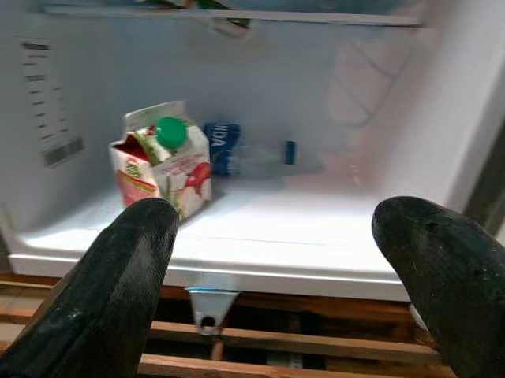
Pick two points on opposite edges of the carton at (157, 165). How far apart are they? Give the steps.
Real span ≈ 9.4 cm
Edges: (116, 176), (209, 153)
Span in pixels = √((209 - 116)² + (176 - 153)²) = 96 px
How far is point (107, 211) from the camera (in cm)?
32.8
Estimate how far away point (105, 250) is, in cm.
6.5
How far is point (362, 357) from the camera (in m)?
0.25
